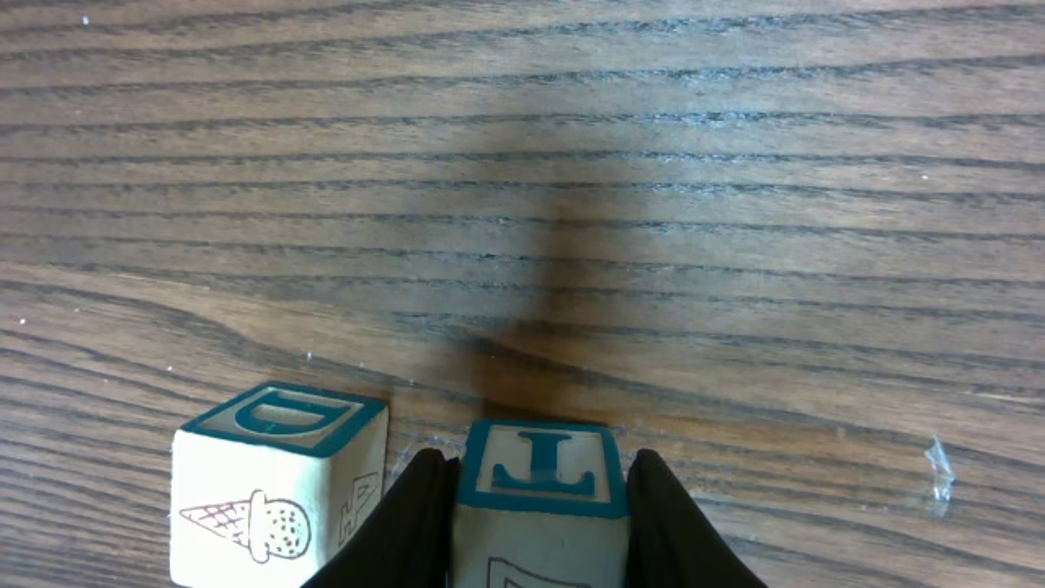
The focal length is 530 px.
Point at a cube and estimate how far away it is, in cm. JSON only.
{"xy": [542, 520], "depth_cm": 7.5}
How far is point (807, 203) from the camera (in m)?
0.105
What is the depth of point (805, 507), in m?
0.114
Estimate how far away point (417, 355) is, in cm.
11.7
